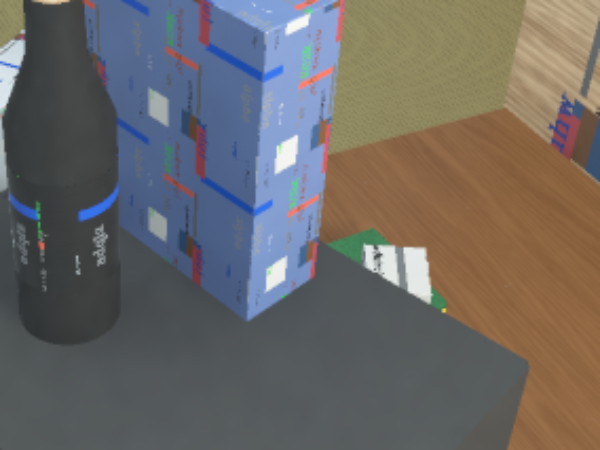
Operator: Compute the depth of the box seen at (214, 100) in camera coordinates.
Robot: approximately 0.600 m
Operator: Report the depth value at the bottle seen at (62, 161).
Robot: approximately 0.563 m
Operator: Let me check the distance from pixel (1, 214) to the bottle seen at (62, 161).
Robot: approximately 0.184 m
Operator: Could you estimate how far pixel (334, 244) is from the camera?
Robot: approximately 1.020 m
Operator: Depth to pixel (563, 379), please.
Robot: approximately 0.955 m
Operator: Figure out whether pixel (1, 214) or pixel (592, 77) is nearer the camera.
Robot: pixel (1, 214)
